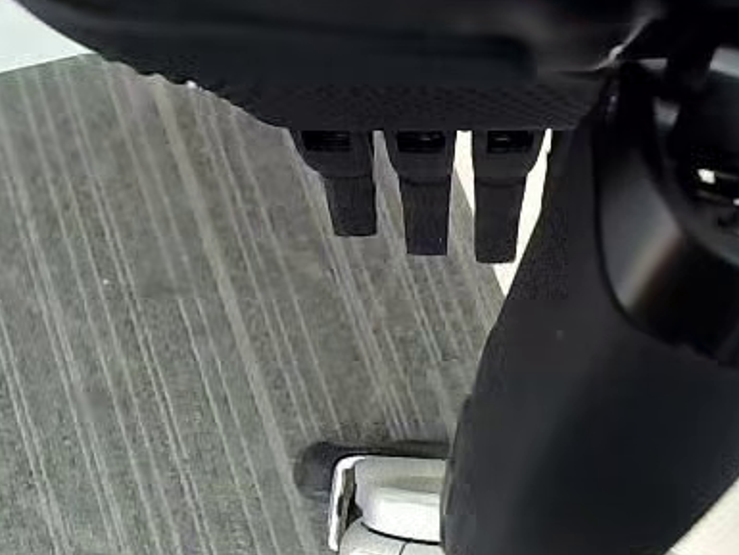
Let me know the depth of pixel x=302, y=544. Estimated at 57 cm.
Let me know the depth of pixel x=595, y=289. Estimated at 6 cm.
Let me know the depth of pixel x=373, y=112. Estimated at 9 cm.
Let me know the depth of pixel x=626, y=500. Estimated at 8 cm.
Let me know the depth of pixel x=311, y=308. Estimated at 59 cm.
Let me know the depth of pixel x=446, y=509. Estimated at 12 cm.
